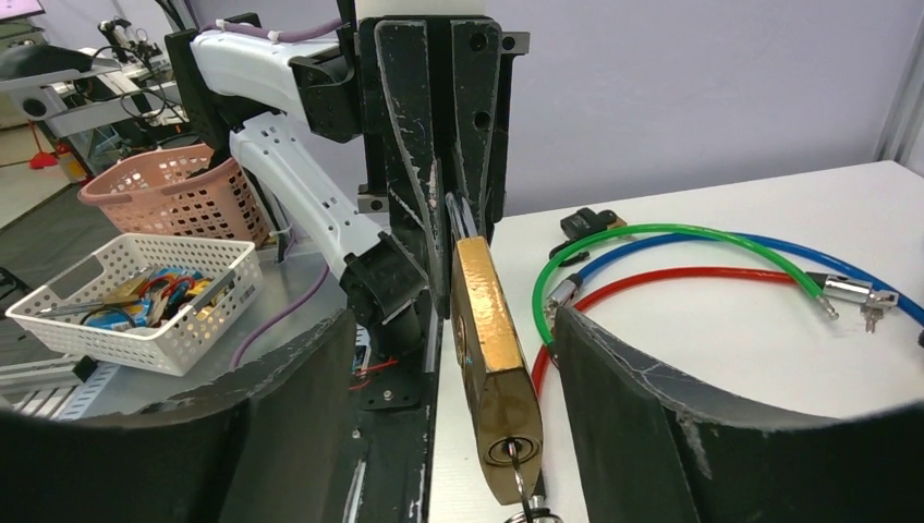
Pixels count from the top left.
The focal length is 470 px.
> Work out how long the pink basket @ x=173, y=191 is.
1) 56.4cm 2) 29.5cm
2
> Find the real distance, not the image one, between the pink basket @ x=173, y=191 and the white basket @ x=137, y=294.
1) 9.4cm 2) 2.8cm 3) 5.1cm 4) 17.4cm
4
